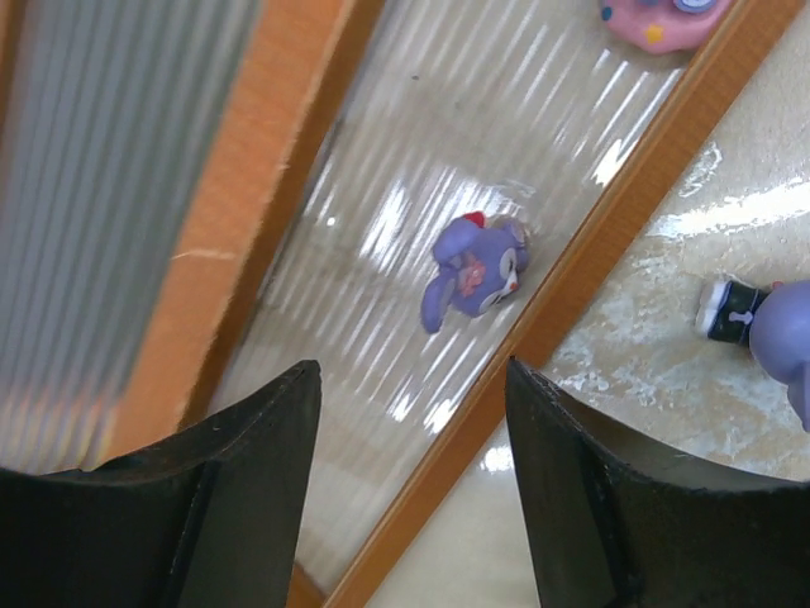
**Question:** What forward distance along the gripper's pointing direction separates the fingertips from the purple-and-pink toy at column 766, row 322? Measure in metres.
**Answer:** Approximately 0.019 m.

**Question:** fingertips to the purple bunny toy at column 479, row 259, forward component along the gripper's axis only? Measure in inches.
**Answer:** Approximately 2.0 in.

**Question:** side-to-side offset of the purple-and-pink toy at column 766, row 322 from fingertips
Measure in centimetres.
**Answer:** 11.7 cm right.

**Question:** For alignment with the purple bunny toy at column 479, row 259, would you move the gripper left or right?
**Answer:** Right.

